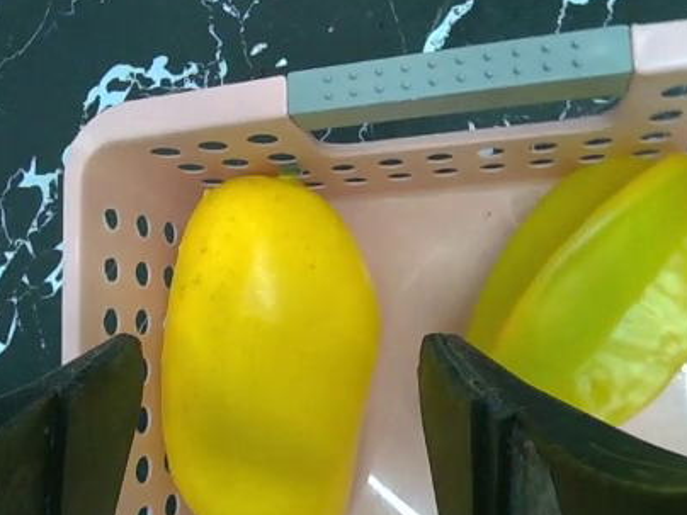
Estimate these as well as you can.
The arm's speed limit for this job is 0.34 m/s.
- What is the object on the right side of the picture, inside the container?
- It is a yellow-green ridged fruit that looks like a star fruit.
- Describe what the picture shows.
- Two dark gripper fingers reach over a pink basket with a grey handle, which holds a smooth yellow fruit and a ridged yellow-green fruit on a dark marbled surface.
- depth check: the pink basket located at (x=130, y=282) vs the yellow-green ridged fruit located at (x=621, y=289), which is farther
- The pink basket
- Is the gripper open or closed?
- It is open.
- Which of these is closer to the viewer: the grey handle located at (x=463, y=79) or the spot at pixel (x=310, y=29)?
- The grey handle located at (x=463, y=79)
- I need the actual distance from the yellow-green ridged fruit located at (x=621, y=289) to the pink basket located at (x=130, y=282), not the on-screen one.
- 13.7 cm
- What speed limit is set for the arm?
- 0.34 m/s
